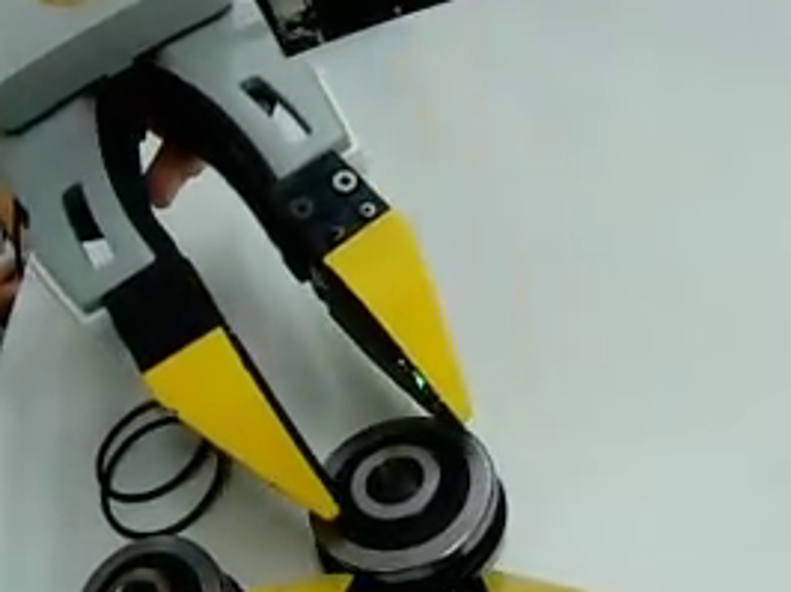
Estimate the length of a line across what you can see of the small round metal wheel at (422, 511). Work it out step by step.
Real span ≈ 3.4 cm
Opposite edges: (343, 511), (504, 511)
Span in pixels = 504 - 343 = 161 px
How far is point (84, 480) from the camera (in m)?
0.18
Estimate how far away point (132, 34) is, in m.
0.15
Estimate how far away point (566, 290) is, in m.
0.19
